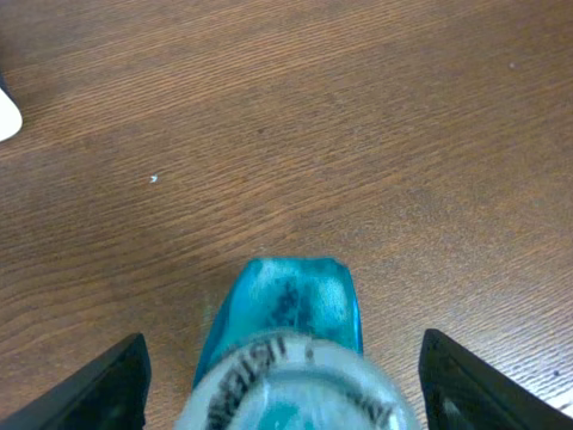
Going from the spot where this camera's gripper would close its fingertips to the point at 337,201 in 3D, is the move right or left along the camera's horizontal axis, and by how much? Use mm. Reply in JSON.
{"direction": "right", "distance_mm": 32}

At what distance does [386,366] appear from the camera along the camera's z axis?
21.6 cm

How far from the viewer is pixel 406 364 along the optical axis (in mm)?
217

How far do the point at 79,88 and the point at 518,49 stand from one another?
1.022ft

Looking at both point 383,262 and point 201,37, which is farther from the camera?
point 201,37

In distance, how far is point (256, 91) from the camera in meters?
0.258

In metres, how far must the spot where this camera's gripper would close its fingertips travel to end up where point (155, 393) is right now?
0.141

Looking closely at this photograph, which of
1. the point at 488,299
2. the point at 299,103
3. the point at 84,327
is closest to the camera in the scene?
the point at 84,327

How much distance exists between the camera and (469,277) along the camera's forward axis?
0.234 meters

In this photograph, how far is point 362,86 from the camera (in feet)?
0.871

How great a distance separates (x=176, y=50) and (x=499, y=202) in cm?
23.7

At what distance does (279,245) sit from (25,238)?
0.145 meters

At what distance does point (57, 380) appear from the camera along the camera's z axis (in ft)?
0.660

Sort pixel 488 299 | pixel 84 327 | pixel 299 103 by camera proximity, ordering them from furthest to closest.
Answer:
pixel 299 103 > pixel 488 299 > pixel 84 327

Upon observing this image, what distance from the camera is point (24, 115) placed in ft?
0.787

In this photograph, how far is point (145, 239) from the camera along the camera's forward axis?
225 mm

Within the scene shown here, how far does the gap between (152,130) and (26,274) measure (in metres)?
0.109

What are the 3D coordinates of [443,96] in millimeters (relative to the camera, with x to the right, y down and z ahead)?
(109, -83, 269)

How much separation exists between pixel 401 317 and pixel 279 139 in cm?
13.2

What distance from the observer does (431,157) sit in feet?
0.835

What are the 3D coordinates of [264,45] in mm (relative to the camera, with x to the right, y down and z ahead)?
(-15, -117, 269)

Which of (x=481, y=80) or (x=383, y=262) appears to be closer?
(x=383, y=262)

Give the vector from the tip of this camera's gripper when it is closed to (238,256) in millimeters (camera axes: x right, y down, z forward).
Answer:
(-27, -10, 131)

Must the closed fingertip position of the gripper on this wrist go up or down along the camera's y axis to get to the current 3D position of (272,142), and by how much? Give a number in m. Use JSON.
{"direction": "up", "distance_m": 0.080}

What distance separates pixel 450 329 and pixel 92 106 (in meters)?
0.258

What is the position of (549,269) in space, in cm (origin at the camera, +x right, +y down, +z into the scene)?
(16.4, 3.4, 23.9)

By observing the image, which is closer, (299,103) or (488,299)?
(488,299)
